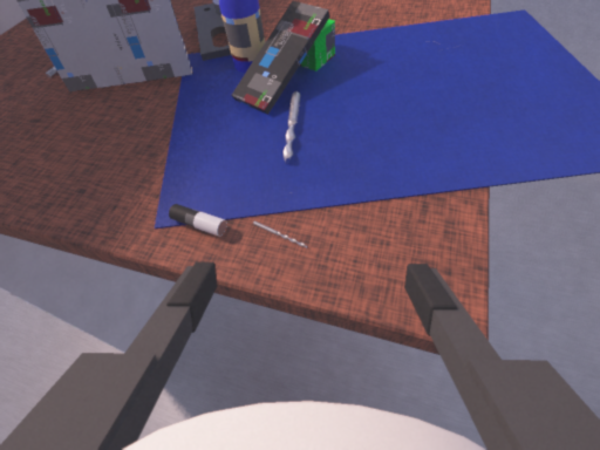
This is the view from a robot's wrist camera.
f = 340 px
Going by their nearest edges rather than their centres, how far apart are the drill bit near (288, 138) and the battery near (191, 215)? 8.4 centimetres.
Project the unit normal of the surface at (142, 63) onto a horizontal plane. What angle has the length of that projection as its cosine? 11 degrees.
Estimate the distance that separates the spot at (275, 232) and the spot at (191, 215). 7.2 centimetres.
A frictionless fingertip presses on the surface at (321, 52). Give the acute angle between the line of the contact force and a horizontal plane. 0 degrees.
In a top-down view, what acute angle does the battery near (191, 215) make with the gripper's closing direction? 23 degrees.
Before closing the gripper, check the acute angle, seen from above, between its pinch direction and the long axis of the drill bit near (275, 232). 29 degrees.
